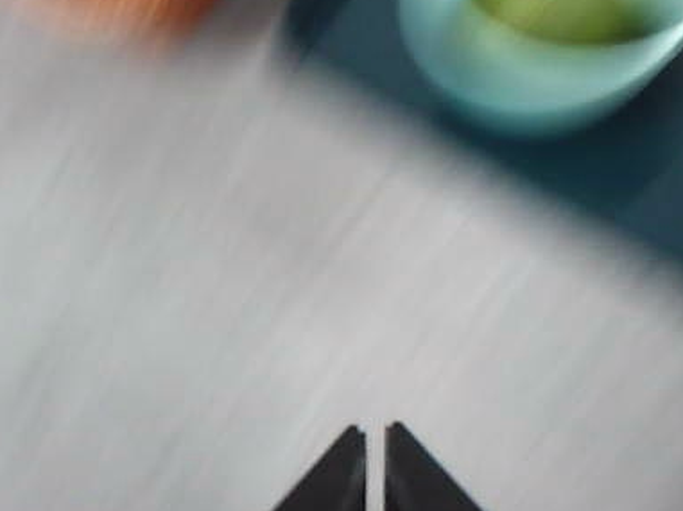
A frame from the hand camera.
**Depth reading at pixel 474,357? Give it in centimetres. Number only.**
32.6

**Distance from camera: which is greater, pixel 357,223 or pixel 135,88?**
pixel 135,88

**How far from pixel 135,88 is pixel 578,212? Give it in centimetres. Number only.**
22.9

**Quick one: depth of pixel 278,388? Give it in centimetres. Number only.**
33.6

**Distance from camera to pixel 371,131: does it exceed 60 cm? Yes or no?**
no

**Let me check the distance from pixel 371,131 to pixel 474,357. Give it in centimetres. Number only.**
12.0

